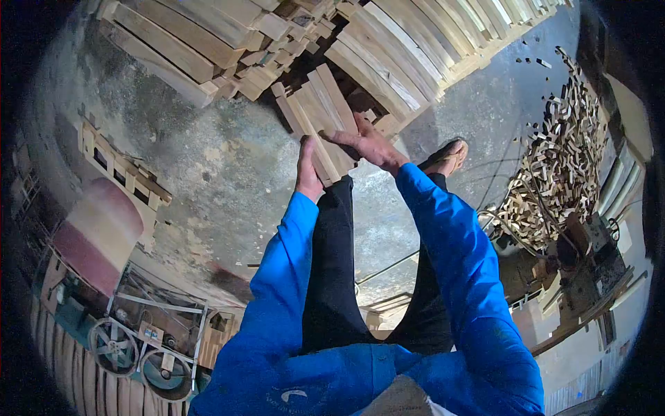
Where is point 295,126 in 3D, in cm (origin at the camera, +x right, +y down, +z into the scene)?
(-7.8, -17.1, 41.0)

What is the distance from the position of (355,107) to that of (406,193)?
0.260 m

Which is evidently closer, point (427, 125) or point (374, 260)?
point (427, 125)

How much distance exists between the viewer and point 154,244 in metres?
1.446

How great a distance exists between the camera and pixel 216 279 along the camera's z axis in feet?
6.088

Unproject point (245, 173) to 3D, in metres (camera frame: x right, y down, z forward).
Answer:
(-0.404, -0.166, 0.914)

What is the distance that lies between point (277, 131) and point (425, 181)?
2.040ft

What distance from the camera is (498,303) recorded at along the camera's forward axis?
20.4 cm

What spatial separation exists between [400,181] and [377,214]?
0.702 meters

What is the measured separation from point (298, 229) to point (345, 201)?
1.044 feet

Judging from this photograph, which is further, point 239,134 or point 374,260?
point 374,260

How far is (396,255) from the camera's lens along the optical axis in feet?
4.248

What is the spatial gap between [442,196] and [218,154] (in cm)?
89.8

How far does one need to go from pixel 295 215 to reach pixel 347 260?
0.844ft

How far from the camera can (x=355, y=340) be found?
51.5 cm

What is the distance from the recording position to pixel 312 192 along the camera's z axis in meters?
0.484

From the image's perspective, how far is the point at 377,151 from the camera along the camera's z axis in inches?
15.23

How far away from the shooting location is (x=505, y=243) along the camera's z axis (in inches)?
42.94

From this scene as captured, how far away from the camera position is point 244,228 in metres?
1.214

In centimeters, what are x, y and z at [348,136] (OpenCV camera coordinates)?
(2.8, -13.9, 39.0)
